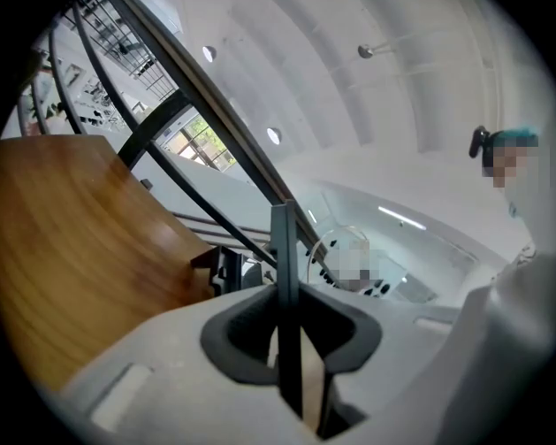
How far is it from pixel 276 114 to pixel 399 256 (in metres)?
6.054

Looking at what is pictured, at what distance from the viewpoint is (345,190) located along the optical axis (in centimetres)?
250.8

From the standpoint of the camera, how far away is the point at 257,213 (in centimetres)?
221.8

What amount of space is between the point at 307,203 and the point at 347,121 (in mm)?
2456

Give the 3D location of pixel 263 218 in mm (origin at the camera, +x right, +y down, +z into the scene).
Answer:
(-246, -62, 2319)

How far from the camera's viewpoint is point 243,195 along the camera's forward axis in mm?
1987

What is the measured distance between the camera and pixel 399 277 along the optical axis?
2278 mm

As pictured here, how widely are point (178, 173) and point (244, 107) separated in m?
6.725

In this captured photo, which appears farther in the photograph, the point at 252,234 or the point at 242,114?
the point at 242,114

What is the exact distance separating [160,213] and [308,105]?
4.580m

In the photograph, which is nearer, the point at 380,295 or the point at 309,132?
the point at 380,295

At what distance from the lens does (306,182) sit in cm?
359.2

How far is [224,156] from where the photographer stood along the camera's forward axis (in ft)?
19.793

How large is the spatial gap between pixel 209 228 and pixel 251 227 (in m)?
0.670

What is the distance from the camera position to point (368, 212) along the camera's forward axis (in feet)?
11.912

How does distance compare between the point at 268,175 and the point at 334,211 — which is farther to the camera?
the point at 334,211

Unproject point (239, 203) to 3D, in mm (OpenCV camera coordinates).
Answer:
(-579, -282, 1988)

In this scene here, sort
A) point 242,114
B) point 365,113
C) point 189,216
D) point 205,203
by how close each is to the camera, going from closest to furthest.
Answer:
point 205,203 → point 189,216 → point 365,113 → point 242,114

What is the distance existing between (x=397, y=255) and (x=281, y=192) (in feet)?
11.925

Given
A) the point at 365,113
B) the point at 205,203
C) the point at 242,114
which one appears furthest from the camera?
the point at 242,114

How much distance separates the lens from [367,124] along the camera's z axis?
90.62 inches

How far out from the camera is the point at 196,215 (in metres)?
1.776

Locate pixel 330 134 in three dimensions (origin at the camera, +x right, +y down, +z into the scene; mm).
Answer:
(1547, -2655, 3398)
